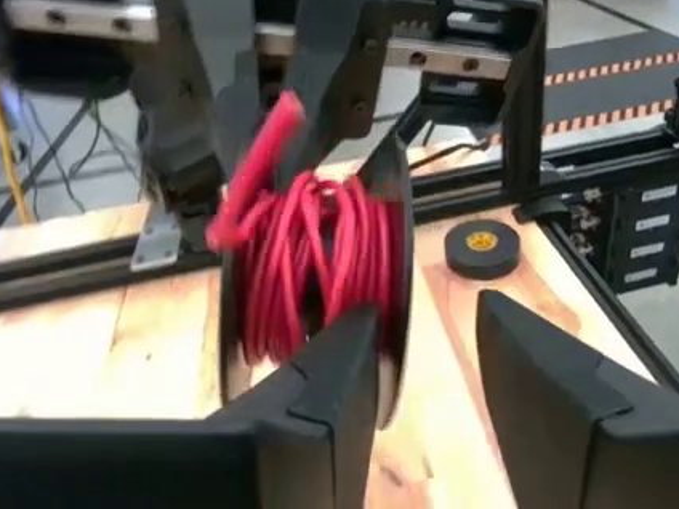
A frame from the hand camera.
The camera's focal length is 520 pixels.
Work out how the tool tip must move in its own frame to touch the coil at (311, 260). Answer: Move 2.6 cm left, 1.0 cm up and 0.6 cm forward.
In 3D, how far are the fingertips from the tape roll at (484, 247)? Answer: roughly 43.2 cm
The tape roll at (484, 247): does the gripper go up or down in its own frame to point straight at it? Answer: In the gripper frame, the vertical direction toward the tape roll at (484, 247) is down.
